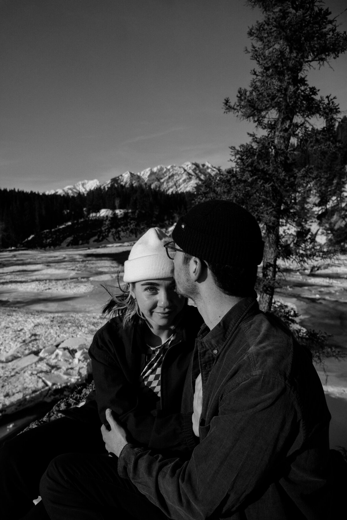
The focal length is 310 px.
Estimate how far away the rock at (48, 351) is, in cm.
557.0
